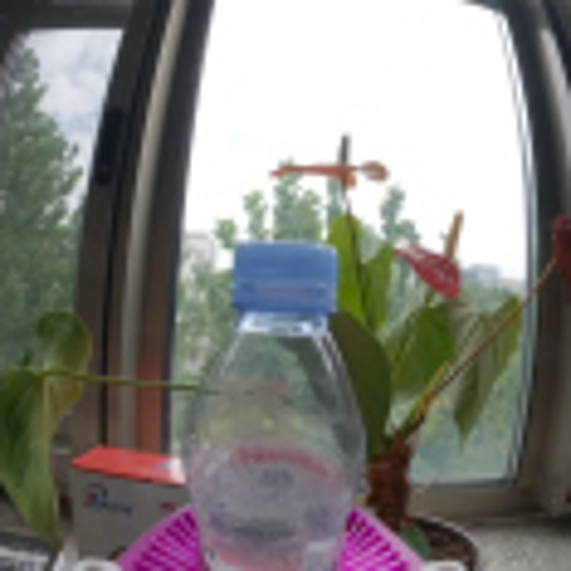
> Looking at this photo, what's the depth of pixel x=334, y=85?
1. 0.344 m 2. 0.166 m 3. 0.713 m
3
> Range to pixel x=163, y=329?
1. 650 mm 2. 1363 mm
1
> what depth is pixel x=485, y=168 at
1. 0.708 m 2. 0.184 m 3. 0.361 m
1
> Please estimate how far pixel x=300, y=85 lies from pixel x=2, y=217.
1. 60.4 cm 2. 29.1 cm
1
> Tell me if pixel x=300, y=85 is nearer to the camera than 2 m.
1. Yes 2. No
1
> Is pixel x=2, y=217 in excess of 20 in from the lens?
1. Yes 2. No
1
